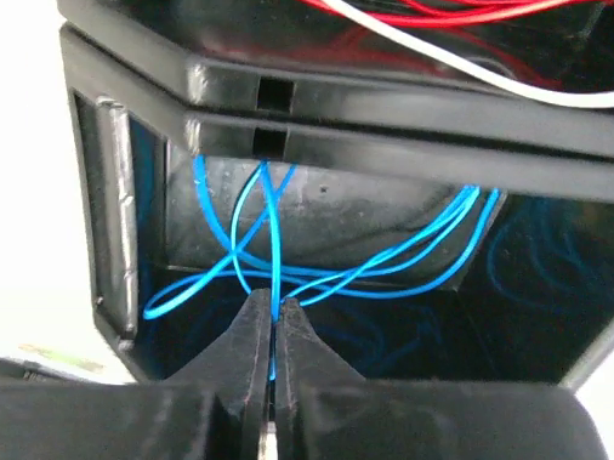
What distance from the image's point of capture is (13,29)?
0.152 metres

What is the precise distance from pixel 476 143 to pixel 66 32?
0.106m

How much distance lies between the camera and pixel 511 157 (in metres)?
0.108

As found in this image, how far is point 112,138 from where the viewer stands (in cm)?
13.3

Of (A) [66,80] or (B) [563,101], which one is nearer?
(B) [563,101]

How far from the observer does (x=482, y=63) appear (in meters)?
0.111

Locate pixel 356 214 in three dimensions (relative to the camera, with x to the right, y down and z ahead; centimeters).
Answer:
(2.1, -0.7, 20.9)

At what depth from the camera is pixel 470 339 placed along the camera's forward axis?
21.2 cm

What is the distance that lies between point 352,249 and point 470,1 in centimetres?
10.8

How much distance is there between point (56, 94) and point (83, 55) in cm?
5.8

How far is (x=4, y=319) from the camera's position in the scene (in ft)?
0.743

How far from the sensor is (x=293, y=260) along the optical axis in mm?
220

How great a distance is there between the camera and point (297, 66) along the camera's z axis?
9.6 cm

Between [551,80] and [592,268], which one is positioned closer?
[551,80]

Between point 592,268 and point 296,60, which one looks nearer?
point 296,60

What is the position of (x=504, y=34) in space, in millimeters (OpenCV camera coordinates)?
(58, -58, 145)

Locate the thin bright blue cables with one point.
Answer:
(271, 248)

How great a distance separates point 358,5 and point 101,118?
0.087m
